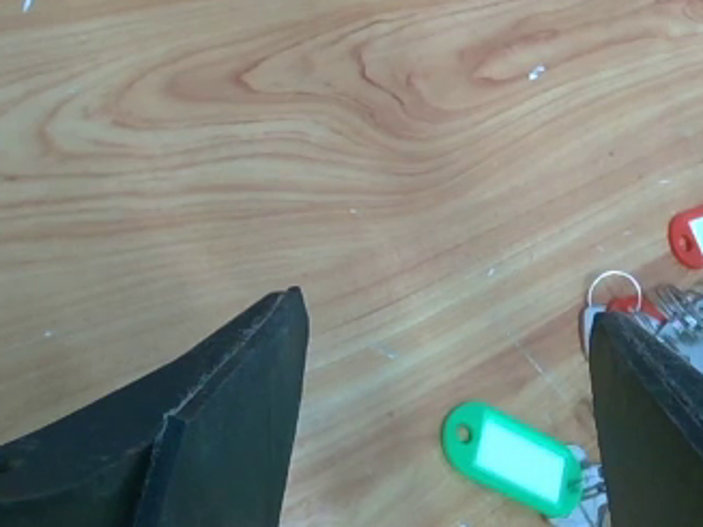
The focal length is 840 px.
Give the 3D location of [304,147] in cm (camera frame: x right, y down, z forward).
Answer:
(-1.3, -3.4, 24.4)

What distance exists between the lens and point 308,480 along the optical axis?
0.220 meters

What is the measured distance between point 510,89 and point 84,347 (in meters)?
0.163

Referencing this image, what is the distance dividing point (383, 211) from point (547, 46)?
10.2 cm

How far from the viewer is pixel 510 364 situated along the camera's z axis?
0.840 feet

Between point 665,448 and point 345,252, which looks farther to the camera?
point 345,252

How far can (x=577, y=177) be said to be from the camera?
28.9 centimetres

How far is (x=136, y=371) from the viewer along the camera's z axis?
209mm

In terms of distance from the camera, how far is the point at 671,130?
0.319 metres

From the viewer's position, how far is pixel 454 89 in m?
0.275

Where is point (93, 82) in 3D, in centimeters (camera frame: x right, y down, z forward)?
(-6.6, -4.7, 22.2)

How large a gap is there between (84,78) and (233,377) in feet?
0.462

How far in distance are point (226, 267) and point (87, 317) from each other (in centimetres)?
3.7

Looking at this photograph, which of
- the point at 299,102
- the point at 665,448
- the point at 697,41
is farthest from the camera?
the point at 697,41

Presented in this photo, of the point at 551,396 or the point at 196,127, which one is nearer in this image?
the point at 196,127

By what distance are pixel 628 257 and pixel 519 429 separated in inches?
3.28

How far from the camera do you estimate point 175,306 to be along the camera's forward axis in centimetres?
21.7

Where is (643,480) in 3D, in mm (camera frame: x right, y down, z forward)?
(37, 28, 104)

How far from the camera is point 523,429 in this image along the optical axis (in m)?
0.246

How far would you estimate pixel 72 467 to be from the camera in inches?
3.09

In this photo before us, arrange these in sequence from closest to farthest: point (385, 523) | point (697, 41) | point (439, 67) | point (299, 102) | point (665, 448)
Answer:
point (665, 448) → point (385, 523) → point (299, 102) → point (439, 67) → point (697, 41)

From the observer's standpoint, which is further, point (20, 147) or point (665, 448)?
point (20, 147)

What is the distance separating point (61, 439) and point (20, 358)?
0.393 ft
